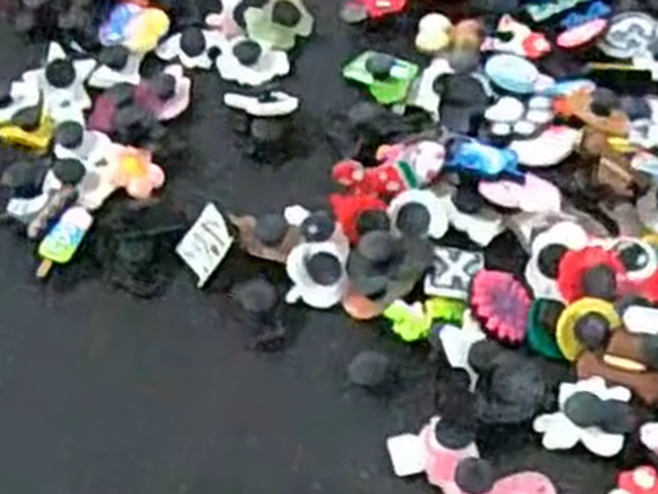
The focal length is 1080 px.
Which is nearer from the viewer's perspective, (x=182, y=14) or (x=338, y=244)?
(x=338, y=244)

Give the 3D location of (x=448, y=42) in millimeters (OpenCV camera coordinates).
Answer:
(47, -81, 438)

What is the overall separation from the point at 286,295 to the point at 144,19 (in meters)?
0.154

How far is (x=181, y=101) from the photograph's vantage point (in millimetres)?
422

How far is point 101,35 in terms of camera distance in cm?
44.4

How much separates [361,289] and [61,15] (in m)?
0.188

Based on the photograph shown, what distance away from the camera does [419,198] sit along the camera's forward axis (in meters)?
0.375

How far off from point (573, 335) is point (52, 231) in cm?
18.1

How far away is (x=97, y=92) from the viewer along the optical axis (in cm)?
42.7

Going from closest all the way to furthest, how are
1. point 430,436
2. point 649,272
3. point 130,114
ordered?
point 430,436, point 649,272, point 130,114

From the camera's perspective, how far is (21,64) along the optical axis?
0.433 meters

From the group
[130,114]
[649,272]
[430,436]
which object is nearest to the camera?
[430,436]

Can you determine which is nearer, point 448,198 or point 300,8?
point 448,198

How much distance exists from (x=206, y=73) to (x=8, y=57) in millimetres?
82

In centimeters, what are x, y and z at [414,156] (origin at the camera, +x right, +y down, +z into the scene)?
(3.0, -3.2, 39.2)

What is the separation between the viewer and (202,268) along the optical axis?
14.59 inches

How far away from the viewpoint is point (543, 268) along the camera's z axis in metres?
0.362

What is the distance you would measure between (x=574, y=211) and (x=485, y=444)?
0.309ft

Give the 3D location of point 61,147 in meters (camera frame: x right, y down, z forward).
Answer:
(-0.102, -0.038, 0.409)

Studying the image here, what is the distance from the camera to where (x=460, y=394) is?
1.092ft

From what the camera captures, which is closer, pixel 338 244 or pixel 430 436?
pixel 430 436

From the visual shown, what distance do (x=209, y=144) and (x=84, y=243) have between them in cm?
6.4

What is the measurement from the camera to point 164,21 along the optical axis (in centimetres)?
45.1
